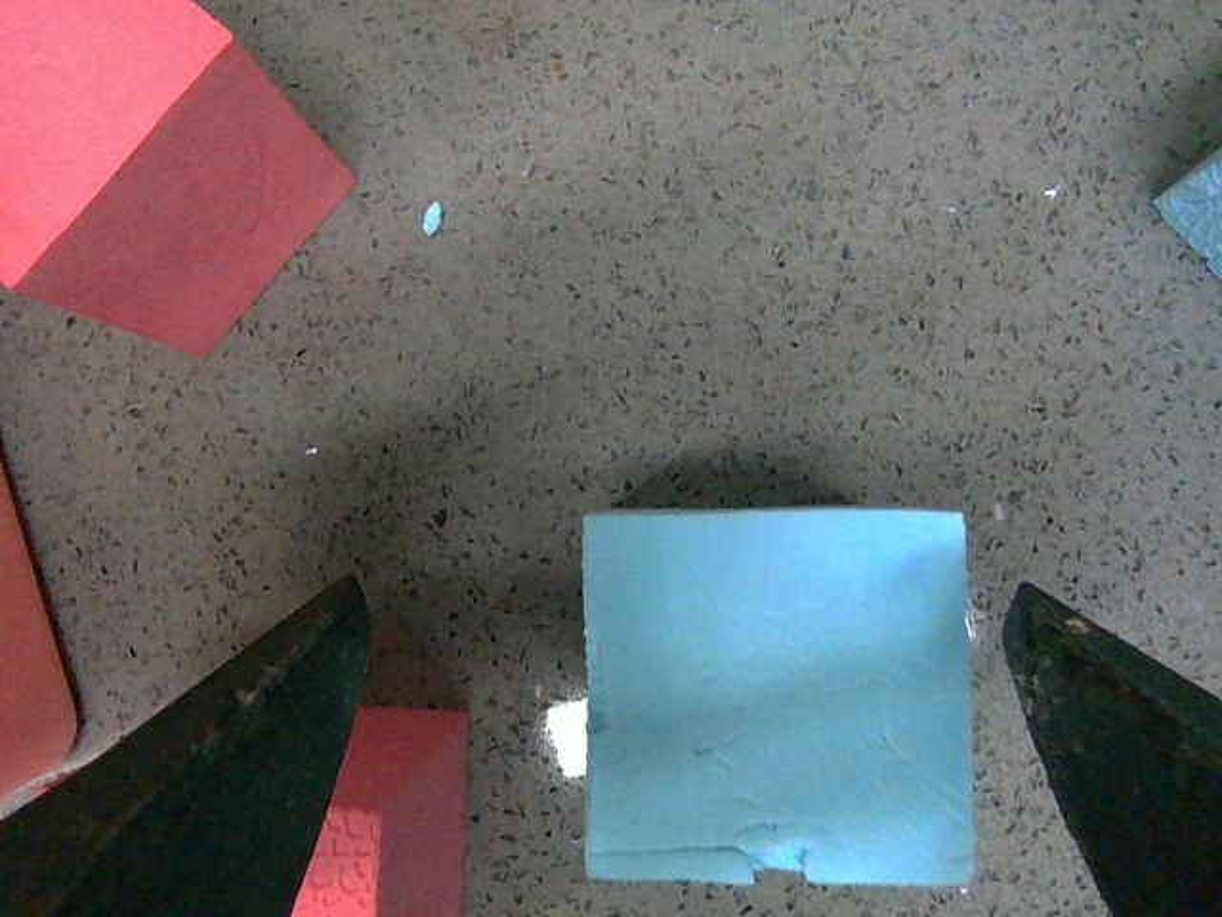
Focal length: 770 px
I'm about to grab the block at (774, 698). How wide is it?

5.7 centimetres

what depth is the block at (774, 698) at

11.5 centimetres

